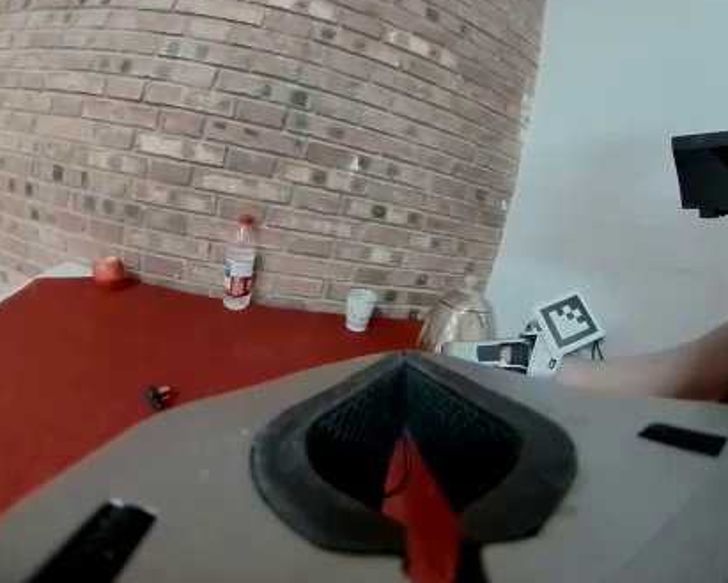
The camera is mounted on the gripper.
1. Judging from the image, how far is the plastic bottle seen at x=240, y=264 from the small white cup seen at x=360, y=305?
The distance is about 11.3 inches.
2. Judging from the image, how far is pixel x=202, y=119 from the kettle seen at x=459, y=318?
The distance is about 26.1 inches.
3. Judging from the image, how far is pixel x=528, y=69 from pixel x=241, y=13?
The distance is about 33.0 inches.
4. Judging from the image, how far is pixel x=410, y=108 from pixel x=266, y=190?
The distance is about 16.0 inches.
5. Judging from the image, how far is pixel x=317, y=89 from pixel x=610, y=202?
The distance is about 29.2 inches.
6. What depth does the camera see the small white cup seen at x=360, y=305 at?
The camera is 25.2 inches from the small white cup seen at x=360, y=305.
